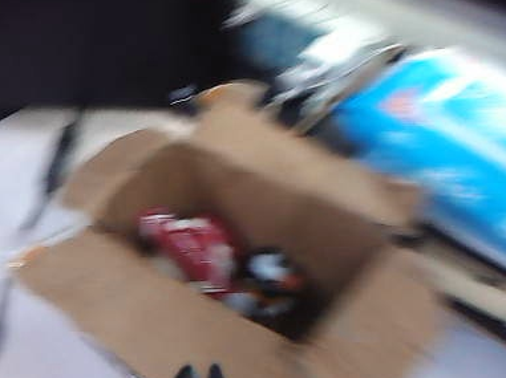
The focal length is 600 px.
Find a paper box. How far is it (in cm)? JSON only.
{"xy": [284, 192], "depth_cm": 44.1}
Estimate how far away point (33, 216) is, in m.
0.603
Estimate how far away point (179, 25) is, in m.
0.561
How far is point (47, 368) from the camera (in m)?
0.488
